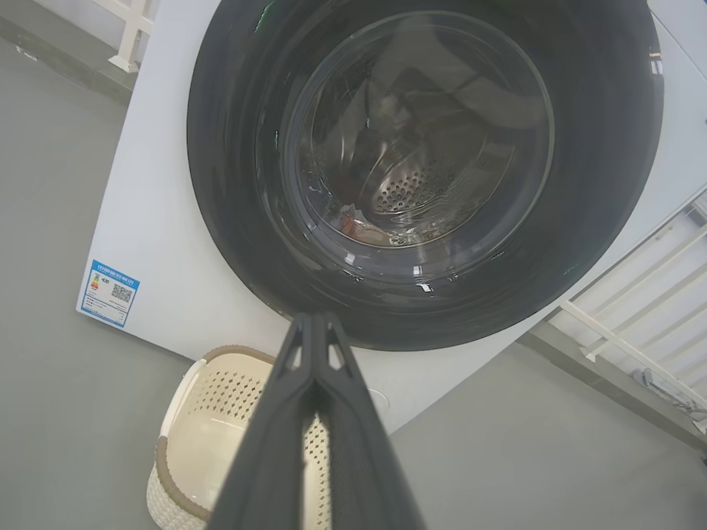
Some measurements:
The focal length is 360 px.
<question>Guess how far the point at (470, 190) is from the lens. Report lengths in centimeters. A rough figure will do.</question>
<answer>44 cm</answer>
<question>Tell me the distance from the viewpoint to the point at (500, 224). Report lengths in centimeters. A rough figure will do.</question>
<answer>45 cm</answer>
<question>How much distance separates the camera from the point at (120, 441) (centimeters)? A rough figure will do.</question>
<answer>43 cm</answer>
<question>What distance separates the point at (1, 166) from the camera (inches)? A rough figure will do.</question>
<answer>24 in</answer>
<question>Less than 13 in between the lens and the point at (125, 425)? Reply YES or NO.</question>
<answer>NO</answer>
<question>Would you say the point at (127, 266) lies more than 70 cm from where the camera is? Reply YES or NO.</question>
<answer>NO</answer>
